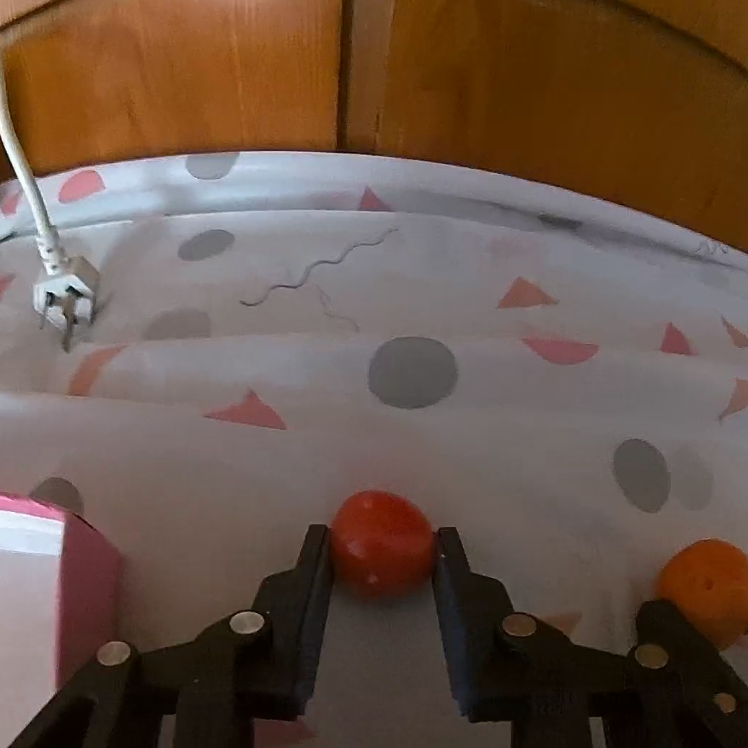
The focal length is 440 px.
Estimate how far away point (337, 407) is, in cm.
14.7
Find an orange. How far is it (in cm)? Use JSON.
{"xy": [709, 587], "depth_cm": 9.9}
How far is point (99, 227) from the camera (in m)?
0.210
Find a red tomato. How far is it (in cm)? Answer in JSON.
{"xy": [381, 542], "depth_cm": 10.7}
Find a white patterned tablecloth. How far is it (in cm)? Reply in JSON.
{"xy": [456, 425], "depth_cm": 15.3}
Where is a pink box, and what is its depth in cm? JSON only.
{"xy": [74, 569], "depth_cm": 8.4}
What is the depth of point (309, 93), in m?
0.203
